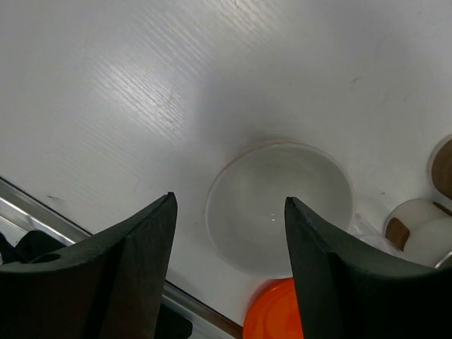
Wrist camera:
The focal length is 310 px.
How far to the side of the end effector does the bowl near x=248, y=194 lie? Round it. Best guess: 1 cm right.
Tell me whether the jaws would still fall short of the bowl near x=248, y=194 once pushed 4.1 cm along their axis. yep
